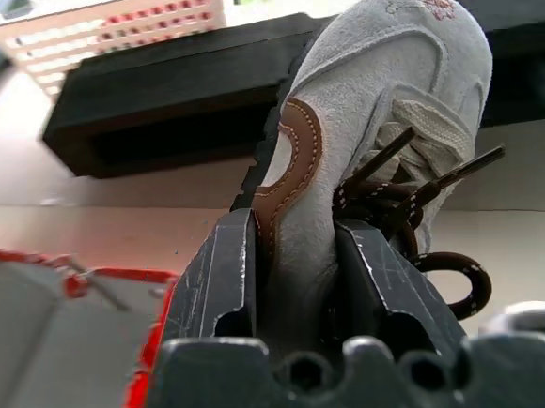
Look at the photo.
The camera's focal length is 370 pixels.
Question: What distance is the surface at 208,279 from the camera at?
Answer: The z-distance from the camera to the surface at 208,279 is 0.067 m.

Question: What distance is the surface at 205,321 from the camera at?
Answer: The z-distance from the camera to the surface at 205,321 is 0.060 m.

Question: What distance is the surface at 353,241 from the camera at?
Answer: The z-distance from the camera to the surface at 353,241 is 0.078 m.

Question: What distance is the surface at 271,209 from the camera at?
Answer: The z-distance from the camera to the surface at 271,209 is 0.087 m.

Question: What distance is the surface at 268,319 from the camera at?
Answer: The z-distance from the camera to the surface at 268,319 is 0.083 m.

Question: What distance is the surface at 246,218 from the camera at?
Answer: The z-distance from the camera to the surface at 246,218 is 0.085 m.

Question: Checking: how far is the surface at 525,363 from my camera right now?
Answer: Measured from the camera, the surface at 525,363 is 0.054 m away.

